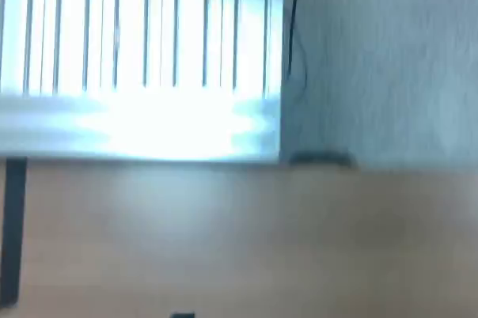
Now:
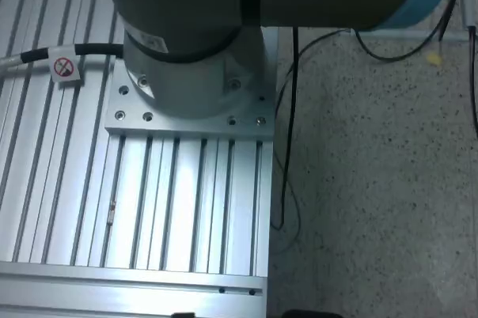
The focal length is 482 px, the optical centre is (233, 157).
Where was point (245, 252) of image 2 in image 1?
[258, 68]
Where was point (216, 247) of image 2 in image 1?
[228, 63]
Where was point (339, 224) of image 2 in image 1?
[348, 75]
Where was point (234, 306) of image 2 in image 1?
[249, 119]
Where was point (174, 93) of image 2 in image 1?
out of view
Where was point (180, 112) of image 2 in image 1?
out of view
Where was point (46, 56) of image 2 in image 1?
out of view
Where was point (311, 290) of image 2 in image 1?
[317, 141]
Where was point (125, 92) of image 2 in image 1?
out of view
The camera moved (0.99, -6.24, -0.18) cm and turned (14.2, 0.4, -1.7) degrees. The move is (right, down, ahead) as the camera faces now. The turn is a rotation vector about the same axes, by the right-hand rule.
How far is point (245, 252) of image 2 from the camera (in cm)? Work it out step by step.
Match in image 1: (258, 68)
Lens distortion: small
Without the rotation = (258, 68) rotated by (-14.2, -0.4, 1.7) degrees = (255, 189)
Shift in y = 189 - 252 = -63 px
Pixels from centre = 189 - 157 = 32 px
Depth = (focal length * move down - pixels from centre * move ahead) / shift = (482 * (-6.24) - 32 * (-0.18)) / (-63) = (-3007.68 - (-5.76)) / (-63) = -3001.92 / (-63) = 47.6 cm
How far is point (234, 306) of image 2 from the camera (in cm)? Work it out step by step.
Match in image 1: (249, 119)
Lens distortion: small
Without the rotation = (249, 119) rotated by (-14.2, -0.4, 1.7) degrees = (245, 240)
Shift in y = 240 - 306 = -66 px
Pixels from centre = 240 - 157 = 83 px
Depth = (focal length * move down - pixels from centre * move ahead) / shift = (482 * (-6.24) - 83 * (-0.18)) / (-66) = (-3007.68 - (-14.94)) / (-66) = -2992.74 / (-66) = 45.3 cm
